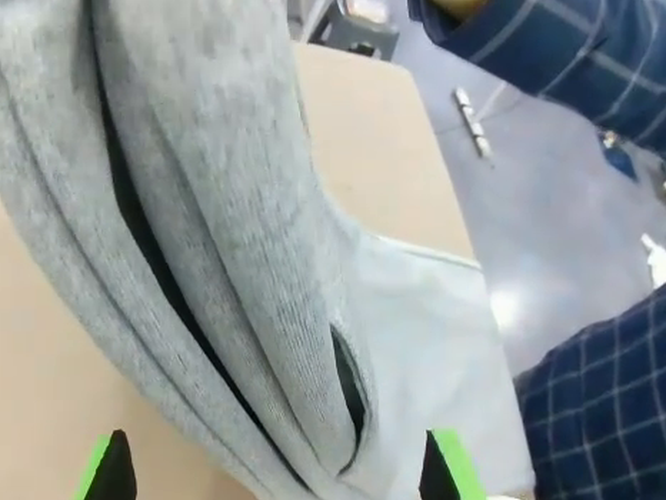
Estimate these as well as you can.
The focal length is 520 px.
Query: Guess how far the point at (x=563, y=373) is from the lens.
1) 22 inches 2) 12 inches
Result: 1) 22 inches
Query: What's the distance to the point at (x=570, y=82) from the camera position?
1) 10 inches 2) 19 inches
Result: 1) 10 inches
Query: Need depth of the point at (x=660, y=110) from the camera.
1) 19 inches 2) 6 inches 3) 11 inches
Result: 3) 11 inches
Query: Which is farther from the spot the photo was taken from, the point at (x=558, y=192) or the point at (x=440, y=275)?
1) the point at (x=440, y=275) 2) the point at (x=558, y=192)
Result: 2) the point at (x=558, y=192)
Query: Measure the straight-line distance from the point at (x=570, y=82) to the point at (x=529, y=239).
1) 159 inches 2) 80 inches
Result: 2) 80 inches
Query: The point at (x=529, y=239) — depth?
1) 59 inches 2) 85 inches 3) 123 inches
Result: 2) 85 inches
